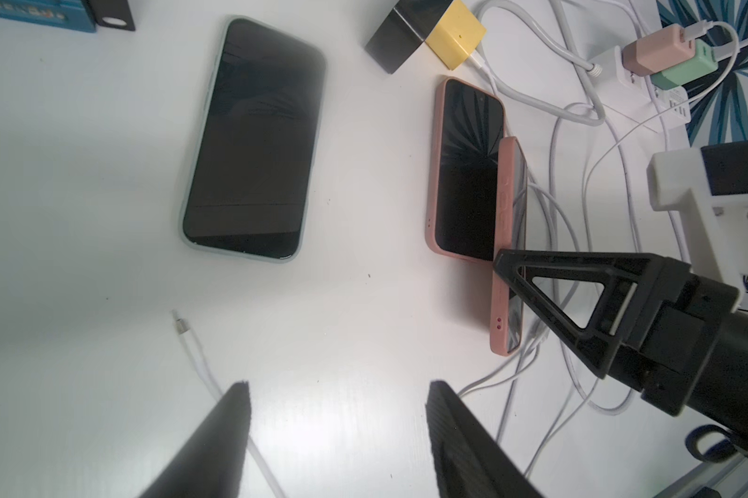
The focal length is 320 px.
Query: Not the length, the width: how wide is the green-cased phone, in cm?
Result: Maybe 7.1 centimeters.
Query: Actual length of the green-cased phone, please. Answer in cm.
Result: That's around 14.6 centimeters.
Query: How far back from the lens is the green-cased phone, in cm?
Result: About 20.1 centimeters.
